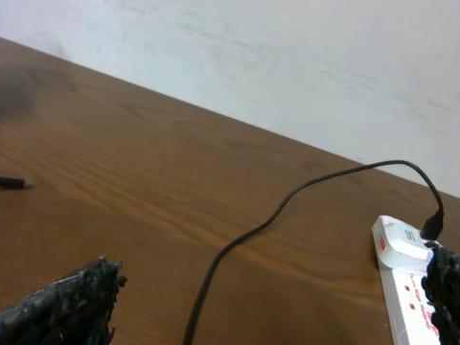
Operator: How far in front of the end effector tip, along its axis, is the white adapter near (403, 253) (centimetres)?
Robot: 18.3
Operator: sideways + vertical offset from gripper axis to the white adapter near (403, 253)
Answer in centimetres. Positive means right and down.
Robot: 14.3, 13.8
